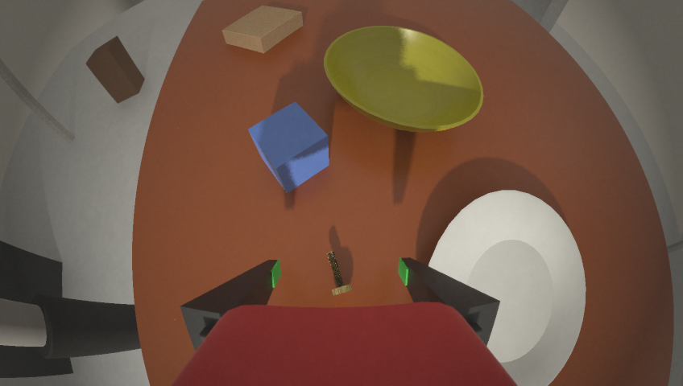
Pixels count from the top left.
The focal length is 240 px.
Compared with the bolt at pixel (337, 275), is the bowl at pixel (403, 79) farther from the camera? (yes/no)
Yes
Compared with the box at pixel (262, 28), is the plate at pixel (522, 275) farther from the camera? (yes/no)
No
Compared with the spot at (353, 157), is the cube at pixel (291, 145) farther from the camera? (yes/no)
No
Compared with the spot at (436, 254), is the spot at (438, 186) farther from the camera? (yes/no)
Yes
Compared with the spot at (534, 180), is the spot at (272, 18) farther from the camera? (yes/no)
Yes
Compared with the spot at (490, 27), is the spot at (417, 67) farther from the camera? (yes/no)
No
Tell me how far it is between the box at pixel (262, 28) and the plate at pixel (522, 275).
About 40.7 cm
